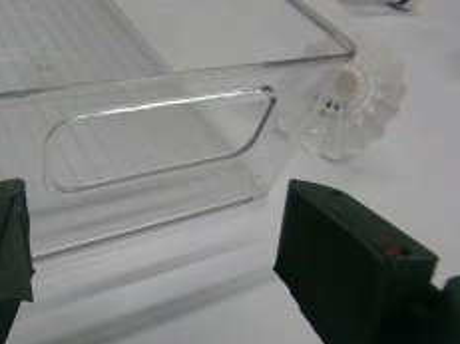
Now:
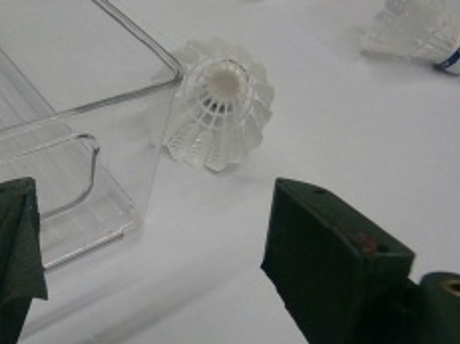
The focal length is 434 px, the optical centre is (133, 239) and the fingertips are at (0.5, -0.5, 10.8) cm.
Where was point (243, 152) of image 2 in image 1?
[360, 144]
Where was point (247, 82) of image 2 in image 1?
[367, 82]
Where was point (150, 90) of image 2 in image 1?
[326, 60]
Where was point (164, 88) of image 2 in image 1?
[337, 60]
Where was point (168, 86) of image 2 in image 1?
[341, 59]
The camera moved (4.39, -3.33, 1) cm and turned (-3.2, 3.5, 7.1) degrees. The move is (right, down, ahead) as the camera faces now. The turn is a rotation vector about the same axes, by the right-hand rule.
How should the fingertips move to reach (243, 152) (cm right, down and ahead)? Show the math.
In image 1: (360, 144)
Lens distortion: small
With the camera's turn undone = (360, 144) rotated by (3.2, -3.5, -7.1) degrees = (316, 96)
Shift in x = 316 - 243 = 73 px
Pixels from centre = 316 - 133 = 183 px
Depth = (focal length · move right - pixels from centre · move ahead) / shift = (434 · 4.39 - 183 · 1) / 73 = (1905.26 - 183) / 73 = 1722.26 / 73 = 23.6 cm
Right of the camera = (x - centre x) · depth / focal length = (243 - 133) · 23.6 / 434 = 6.0 cm
Down from the camera = (y - centre y) · depth / focal length = (152 - 239) · 23.6 / 434 = -4.7 cm
From the fingertips = (right, down, depth) - fingertips = (6.0, -4.7, 23.6) - (0.5, -0.5, 10.8) = (5.5, -4.2, 12.8) cm
Would closing now pinch that exact spot? no
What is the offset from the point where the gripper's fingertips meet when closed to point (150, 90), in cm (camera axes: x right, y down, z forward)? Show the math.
In image 1: (326, 60)
Lens distortion: small
With the camera's turn undone = (326, 60) rotated by (3.2, -3.5, -7.1) degrees = (275, 14)
Shift in x = 275 - 150 = 125 px
Pixels from centre = 275 - 133 = 142 px
Depth = (focal length · move right - pixels from centre · move ahead) / shift = (434 · 4.39 - 142 · 1) / 125 = (1905.26 - 142) / 125 = 1763.26 / 125 = 14.1 cm
Right of the camera = (x - centre x) · depth / focal length = (150 - 133) · 14.1 / 434 = 0.6 cm
Down from the camera = (y - centre y) · depth / focal length = (90 - 239) · 14.1 / 434 = -4.8 cm
From the fingertips = (right, down, depth) - fingertips = (0.6, -4.8, 14.1) - (0.5, -0.5, 10.8) = (0.1, -4.3, 3.3) cm
Would closing now pinch that exact spot? no
